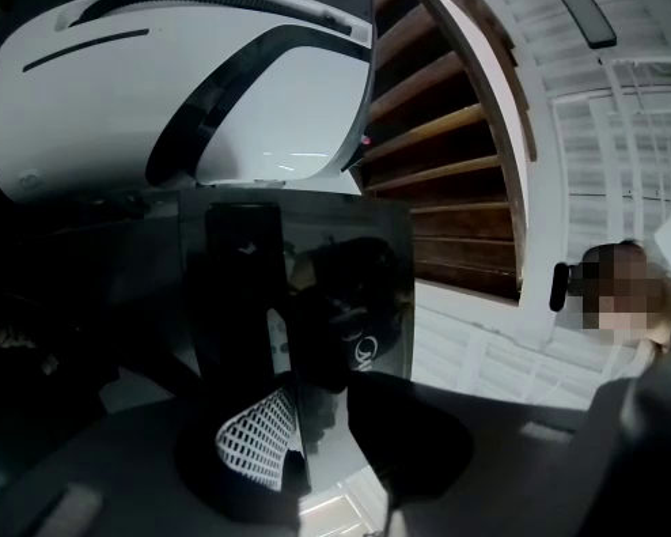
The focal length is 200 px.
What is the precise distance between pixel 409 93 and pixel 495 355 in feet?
7.11

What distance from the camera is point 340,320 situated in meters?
0.11

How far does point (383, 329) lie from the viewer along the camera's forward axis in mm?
119

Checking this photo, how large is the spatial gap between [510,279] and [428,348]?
1.30 metres

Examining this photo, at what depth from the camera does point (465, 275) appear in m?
1.68

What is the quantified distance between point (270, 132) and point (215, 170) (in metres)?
0.13

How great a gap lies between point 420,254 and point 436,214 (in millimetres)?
490

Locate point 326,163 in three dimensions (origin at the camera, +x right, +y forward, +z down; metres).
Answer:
(-0.019, 0.457, -0.249)

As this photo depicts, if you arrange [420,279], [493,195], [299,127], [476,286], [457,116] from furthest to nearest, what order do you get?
[420,279], [476,286], [493,195], [457,116], [299,127]

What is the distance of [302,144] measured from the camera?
0.39 m

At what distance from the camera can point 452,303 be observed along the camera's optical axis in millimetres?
1657

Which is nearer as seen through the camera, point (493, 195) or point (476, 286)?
point (493, 195)

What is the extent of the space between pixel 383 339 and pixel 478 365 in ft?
7.06

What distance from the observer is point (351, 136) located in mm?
425

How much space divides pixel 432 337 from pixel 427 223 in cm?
132.8

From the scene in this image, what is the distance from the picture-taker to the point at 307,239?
4.09 inches

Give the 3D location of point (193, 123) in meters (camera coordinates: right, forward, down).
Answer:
(-0.229, 0.252, -0.243)

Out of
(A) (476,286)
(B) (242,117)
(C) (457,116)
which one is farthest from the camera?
(A) (476,286)

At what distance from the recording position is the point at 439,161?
1155 millimetres

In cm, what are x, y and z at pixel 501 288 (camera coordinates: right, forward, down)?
(131.7, 138.3, 15.3)

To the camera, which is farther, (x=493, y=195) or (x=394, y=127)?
(x=394, y=127)

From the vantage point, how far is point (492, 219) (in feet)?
3.88
